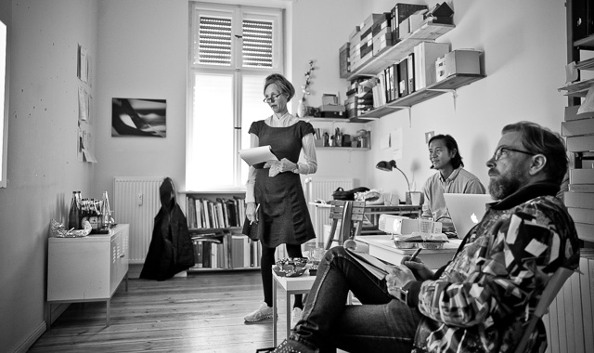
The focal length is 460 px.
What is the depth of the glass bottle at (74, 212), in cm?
298.4
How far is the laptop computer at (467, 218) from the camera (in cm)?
180.5
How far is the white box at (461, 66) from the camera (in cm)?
296.9
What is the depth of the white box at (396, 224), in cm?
202.3
